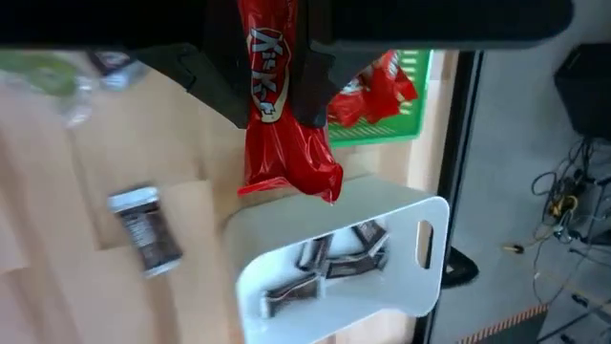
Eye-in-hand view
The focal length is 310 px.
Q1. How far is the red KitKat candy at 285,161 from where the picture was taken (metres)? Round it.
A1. 0.10

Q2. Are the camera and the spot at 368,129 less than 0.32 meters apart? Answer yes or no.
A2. yes

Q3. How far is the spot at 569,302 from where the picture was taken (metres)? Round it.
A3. 3.09

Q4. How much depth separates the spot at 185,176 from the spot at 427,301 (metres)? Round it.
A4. 0.07

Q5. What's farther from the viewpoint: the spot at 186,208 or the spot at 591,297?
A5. spot at 591,297

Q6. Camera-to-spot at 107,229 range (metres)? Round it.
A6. 0.23

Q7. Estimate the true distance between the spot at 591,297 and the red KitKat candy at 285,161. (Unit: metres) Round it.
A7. 4.47

